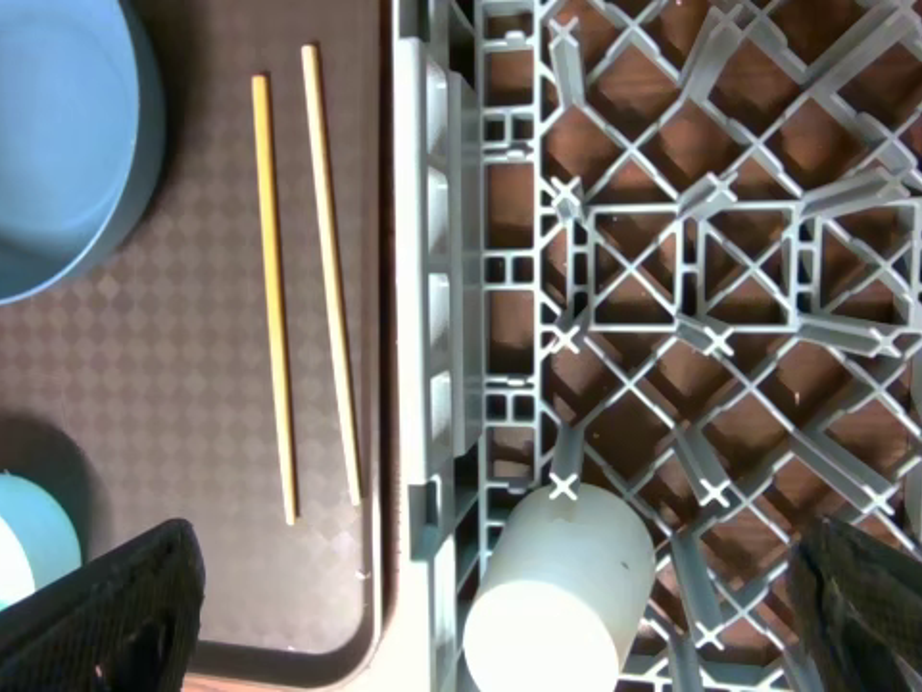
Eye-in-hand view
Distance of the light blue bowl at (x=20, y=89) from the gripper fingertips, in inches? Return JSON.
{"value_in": 16}
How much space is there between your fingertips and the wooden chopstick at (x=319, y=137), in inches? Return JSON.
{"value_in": 11}
